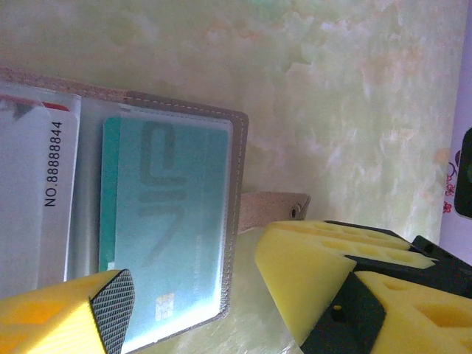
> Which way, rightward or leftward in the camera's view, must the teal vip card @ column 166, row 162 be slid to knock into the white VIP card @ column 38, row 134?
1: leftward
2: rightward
1
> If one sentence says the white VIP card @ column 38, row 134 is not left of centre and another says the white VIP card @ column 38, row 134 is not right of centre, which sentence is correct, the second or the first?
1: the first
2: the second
2
